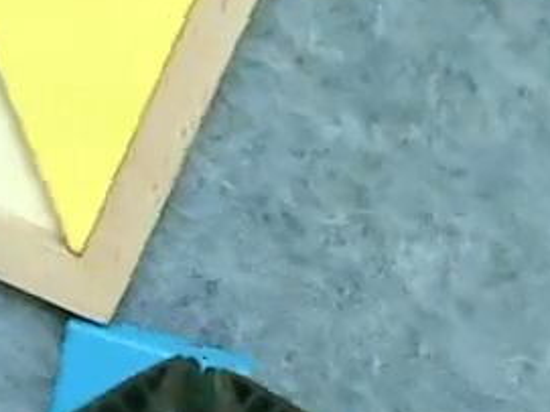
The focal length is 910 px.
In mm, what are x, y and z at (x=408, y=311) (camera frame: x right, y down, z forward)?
(25, 20, 170)

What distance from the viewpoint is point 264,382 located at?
0.564 feet

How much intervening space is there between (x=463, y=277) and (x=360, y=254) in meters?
0.019

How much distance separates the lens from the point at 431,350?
0.171m

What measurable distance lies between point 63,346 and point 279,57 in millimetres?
64

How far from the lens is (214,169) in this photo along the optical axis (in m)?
0.165

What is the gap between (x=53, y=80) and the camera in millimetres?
153

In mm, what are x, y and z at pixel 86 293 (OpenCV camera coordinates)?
(-33, 15, 160)

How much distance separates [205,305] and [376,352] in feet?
0.108

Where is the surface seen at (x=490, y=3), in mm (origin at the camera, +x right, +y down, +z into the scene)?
(37, -35, 161)

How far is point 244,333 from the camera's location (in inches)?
6.71

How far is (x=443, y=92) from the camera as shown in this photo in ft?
0.535

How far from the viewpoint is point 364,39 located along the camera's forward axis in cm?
16.1

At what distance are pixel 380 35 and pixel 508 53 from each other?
0.023 meters

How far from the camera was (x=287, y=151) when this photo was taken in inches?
6.49

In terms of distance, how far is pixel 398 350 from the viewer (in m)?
0.171

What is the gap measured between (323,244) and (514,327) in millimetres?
39

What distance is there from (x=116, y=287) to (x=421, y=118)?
0.202ft
